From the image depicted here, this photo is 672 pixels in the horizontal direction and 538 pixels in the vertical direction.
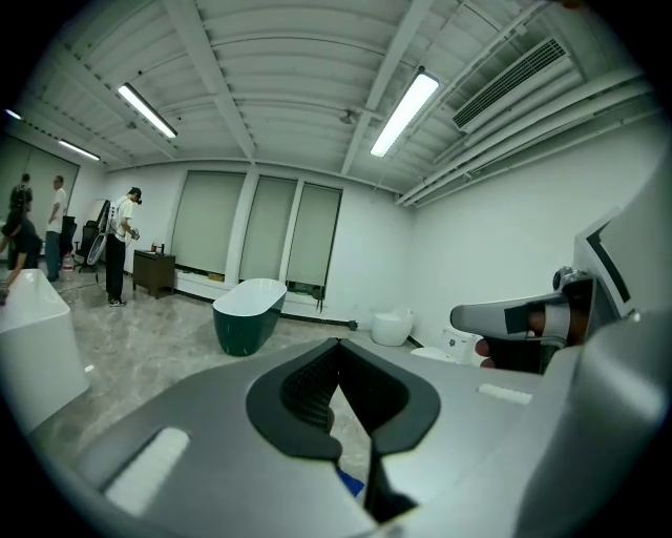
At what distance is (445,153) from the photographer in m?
1.65

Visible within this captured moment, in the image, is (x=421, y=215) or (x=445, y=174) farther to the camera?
(x=421, y=215)

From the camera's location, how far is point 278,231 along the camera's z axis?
274.2 centimetres

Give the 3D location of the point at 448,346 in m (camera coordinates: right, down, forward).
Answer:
(1.067, 0.806, 1.291)

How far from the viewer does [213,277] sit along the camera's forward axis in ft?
8.03

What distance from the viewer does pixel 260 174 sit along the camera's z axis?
2.62m

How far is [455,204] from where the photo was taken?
198.5 cm

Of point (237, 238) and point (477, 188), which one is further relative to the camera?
point (237, 238)

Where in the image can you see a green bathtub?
[250,312]

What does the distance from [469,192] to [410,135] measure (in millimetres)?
1124

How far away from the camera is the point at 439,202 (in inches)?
91.90

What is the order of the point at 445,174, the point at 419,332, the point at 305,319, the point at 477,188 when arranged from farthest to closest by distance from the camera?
the point at 305,319 → the point at 419,332 → the point at 445,174 → the point at 477,188

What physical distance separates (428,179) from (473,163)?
68.4cm

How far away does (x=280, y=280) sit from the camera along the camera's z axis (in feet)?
8.82

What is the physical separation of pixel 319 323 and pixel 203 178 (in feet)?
12.38

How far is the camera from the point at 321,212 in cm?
290.0

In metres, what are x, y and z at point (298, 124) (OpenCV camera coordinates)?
(-0.583, -1.936, 1.709)

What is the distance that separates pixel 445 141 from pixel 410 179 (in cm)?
111.4
